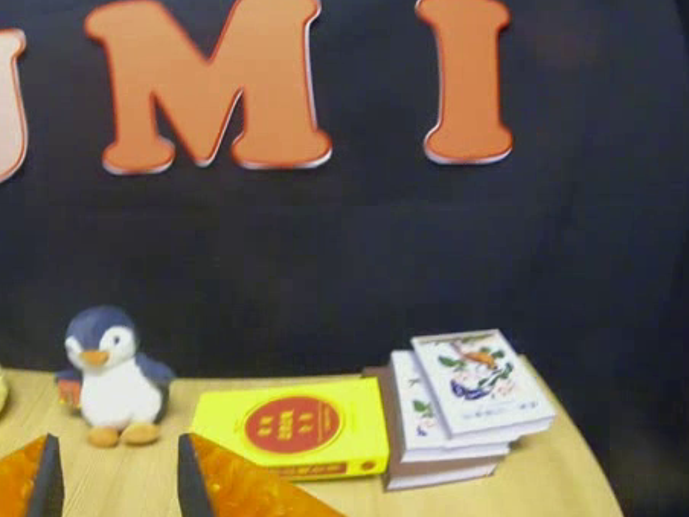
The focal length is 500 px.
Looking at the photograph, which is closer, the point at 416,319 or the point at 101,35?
the point at 101,35

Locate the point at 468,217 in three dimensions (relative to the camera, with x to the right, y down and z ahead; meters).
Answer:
(0.207, -0.070, 0.795)

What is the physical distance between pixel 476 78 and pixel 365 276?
0.397 m

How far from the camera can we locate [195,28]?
0.648 metres

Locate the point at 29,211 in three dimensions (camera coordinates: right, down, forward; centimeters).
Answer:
(-52.8, -9.4, 72.3)

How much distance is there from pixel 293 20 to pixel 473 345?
600 millimetres

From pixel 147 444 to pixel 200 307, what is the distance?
0.288 metres

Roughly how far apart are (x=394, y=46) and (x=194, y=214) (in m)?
0.432

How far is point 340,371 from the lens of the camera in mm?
866

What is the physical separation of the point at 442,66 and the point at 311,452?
2.061 feet

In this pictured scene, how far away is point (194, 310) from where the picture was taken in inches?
31.74

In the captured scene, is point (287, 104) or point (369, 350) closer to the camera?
point (287, 104)

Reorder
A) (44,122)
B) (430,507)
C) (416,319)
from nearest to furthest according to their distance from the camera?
(430,507), (44,122), (416,319)

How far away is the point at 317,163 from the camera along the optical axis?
741 millimetres

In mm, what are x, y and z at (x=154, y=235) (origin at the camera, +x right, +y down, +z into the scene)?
(-301, -42, 756)

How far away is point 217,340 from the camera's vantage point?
829mm

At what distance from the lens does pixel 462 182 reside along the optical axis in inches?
30.50

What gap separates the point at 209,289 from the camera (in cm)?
79.5

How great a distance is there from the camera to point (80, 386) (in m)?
0.609

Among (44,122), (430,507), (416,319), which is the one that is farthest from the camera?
(416,319)

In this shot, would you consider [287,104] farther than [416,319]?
No

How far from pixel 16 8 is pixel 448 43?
70.3cm

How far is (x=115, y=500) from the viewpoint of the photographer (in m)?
0.493
